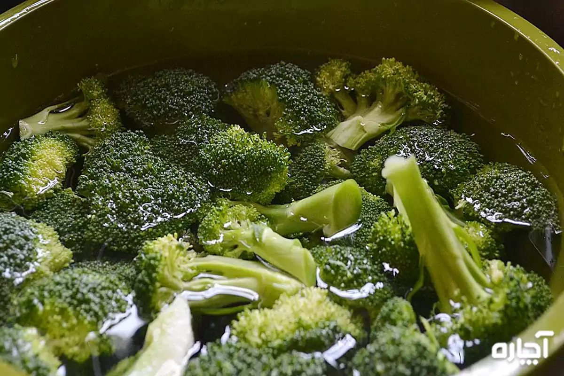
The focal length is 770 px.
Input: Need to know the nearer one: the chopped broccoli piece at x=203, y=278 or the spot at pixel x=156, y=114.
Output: chopped broccoli piece at x=203, y=278
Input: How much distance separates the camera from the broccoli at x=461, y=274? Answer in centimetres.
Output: 30.6
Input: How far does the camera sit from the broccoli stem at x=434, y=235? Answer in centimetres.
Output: 31.7
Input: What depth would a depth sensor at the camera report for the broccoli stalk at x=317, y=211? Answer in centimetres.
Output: 34.9
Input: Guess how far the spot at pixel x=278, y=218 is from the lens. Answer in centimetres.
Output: 35.4
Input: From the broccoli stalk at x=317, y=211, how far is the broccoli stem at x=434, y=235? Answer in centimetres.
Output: 5.7
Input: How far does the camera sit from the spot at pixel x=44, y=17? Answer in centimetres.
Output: 37.5
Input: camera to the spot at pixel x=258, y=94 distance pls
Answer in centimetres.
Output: 40.0
